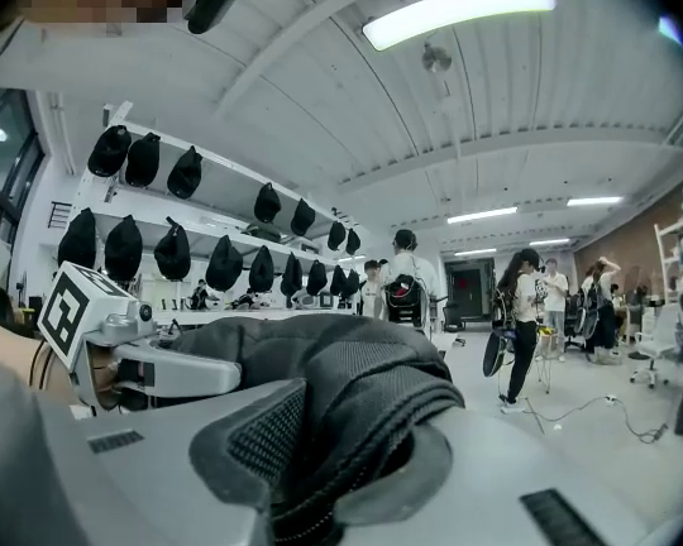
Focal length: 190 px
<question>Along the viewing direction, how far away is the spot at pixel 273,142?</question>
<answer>Maybe 191.1 cm.</answer>
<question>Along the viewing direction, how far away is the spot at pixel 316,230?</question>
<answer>Maybe 181.4 cm.</answer>
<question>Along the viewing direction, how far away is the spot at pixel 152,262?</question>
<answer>Maybe 410.0 cm.</answer>
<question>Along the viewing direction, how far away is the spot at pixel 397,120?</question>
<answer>Maybe 169.1 cm.</answer>
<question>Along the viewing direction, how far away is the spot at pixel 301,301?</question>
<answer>Maybe 171.2 cm.</answer>
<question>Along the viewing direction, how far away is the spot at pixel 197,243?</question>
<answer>Maybe 89.5 cm.</answer>
